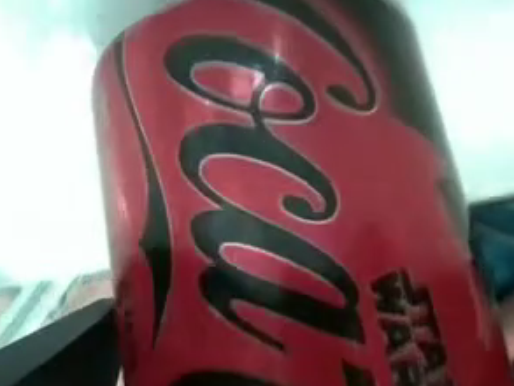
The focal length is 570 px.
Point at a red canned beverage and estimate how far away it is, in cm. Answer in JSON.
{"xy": [321, 383], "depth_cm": 7.3}
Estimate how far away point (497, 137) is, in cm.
21.3
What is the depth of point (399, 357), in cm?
7.6
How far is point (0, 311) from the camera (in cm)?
34.1
